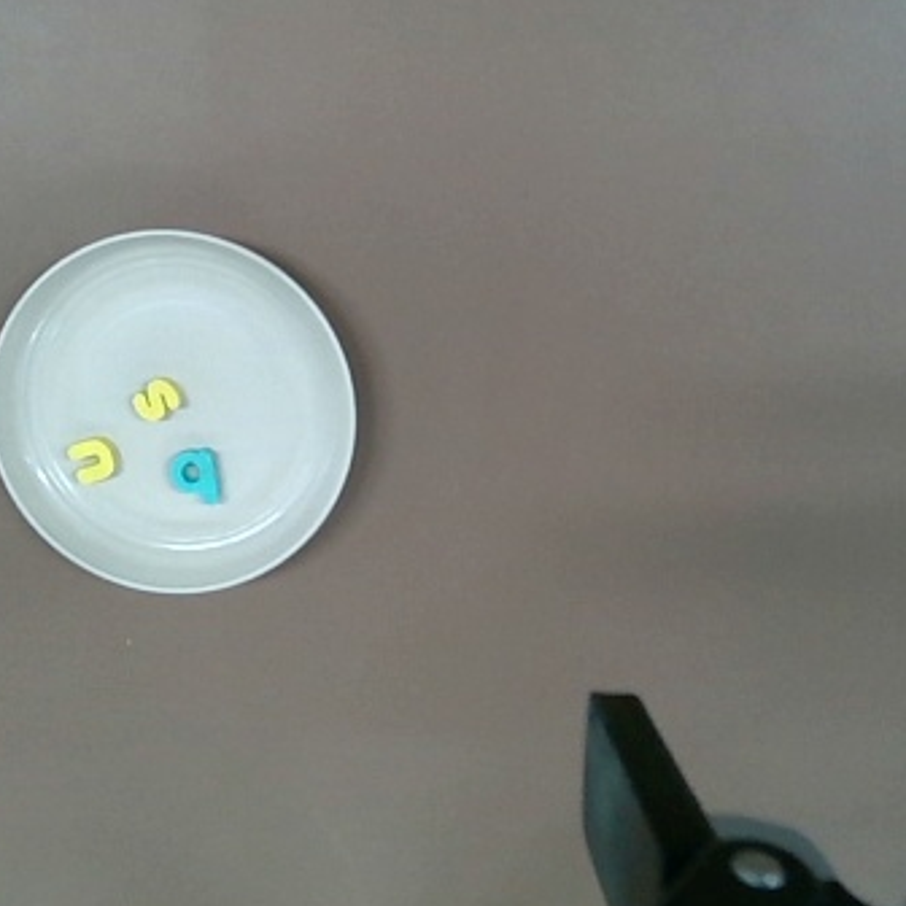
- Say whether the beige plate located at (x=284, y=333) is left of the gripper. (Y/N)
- Y
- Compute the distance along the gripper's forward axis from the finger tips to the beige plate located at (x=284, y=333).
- Approximately 39.9 centimetres
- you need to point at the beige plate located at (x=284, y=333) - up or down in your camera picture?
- Up
